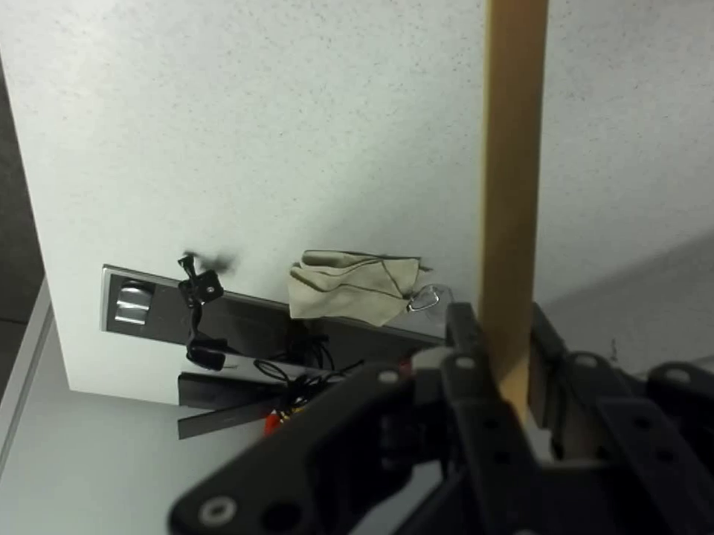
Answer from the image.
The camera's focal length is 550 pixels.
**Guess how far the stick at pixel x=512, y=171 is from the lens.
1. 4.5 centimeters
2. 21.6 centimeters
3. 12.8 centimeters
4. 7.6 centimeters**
3. 12.8 centimeters

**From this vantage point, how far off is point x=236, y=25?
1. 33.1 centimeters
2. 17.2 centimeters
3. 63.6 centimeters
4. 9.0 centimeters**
1. 33.1 centimeters

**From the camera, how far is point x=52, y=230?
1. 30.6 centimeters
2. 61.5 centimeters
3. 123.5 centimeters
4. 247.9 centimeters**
2. 61.5 centimeters

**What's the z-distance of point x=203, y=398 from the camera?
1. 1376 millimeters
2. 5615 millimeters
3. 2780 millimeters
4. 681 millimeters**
1. 1376 millimeters

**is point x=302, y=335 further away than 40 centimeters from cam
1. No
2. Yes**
2. Yes

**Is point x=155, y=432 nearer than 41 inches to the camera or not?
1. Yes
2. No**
2. No

